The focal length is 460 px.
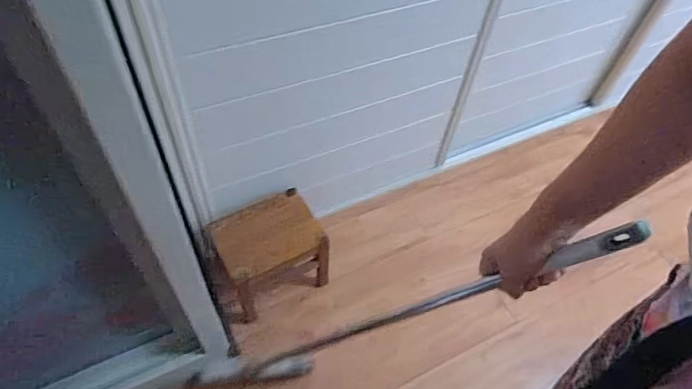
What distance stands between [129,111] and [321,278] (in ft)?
2.230

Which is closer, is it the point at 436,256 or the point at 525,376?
the point at 525,376

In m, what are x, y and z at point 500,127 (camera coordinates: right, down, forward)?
(0.553, -0.240, 1.662)

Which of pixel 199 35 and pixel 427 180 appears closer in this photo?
pixel 199 35

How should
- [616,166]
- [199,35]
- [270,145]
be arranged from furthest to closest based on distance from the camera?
[270,145] → [199,35] → [616,166]

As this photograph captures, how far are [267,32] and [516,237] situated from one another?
62.7cm

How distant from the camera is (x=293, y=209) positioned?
121.3 centimetres

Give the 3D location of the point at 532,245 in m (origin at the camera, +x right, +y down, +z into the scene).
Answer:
(0.196, 0.053, 0.487)

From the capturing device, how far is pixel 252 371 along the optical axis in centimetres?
101.5

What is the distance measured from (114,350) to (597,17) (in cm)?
162.6

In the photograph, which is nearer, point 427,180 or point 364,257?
point 364,257

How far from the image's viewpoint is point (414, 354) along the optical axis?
1231mm

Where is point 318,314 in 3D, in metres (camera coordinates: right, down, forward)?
(-0.075, 0.329, 1.269)

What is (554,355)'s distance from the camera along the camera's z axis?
1.242 meters

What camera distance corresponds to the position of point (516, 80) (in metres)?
1.518

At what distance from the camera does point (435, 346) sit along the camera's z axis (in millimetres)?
1245

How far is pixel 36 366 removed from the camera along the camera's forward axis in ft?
3.148

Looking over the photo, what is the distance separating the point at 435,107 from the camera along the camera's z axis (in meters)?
1.330

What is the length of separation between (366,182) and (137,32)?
2.682 feet

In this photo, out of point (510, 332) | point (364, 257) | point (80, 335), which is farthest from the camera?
point (364, 257)

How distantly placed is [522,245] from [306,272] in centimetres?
84.8

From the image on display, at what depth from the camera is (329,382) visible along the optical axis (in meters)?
1.169

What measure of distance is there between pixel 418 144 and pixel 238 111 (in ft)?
2.045
